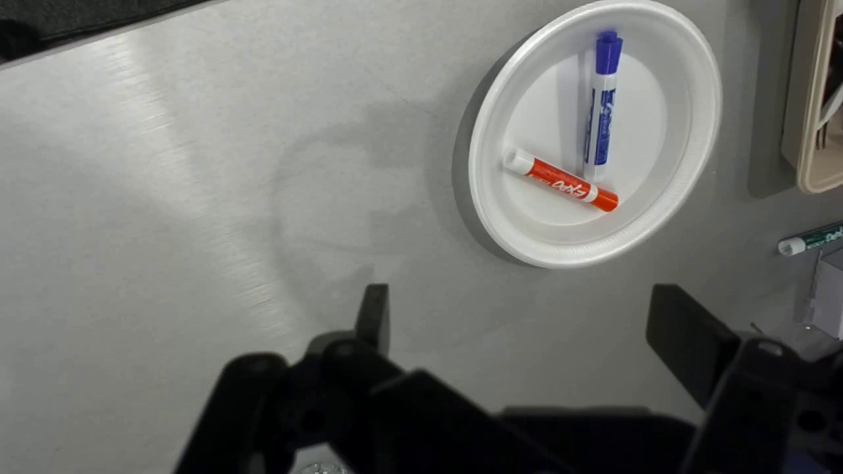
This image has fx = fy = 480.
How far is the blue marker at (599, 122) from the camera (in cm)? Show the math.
Physical size ≈ 12.2 cm
Opposite edges: (593, 182), (610, 31)
Size in pixels = √((610 − 593)² + (182 − 31)²) = 152 px
Depth = focal length × physical size ÷ size in pixels = 480 × 12.2 ÷ 152 = 38.5 cm
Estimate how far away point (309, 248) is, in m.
0.399
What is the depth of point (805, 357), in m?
0.664
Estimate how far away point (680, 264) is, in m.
0.520
